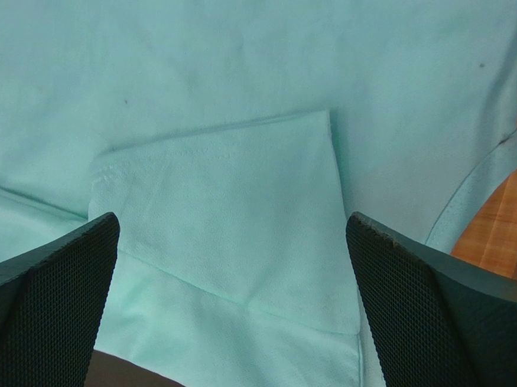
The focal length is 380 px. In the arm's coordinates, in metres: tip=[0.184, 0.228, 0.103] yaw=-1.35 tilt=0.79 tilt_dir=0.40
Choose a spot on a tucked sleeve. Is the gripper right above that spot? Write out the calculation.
Tucked sleeve: at (253, 183)
Going straight down, the gripper lands at: (262, 185)
Error right in the picture ≈ -0.006 m
Error up in the picture ≈ 0.001 m
Picture right, in the arm's axes = (cos(yaw), sin(yaw)) = (cos(-1.35), sin(-1.35)) = (0.219, -0.976)
Picture up, in the arm's axes = (-sin(yaw), cos(yaw)) = (0.976, 0.219)
Move = error right * picture right + error up * picture up = -0.006 * (0.219, -0.976) + 0.001 * (0.976, 0.219) = (0.000, 0.006) m
New position = tip + move = (0.184, 0.228) + (0.000, 0.006) = (0.184, 0.234) m
Length of the move = sqrt(0.000^2 + 0.006^2) = 0.006 m
Lined up (within 0.02 m)? 0.006 < 0.02, so yes
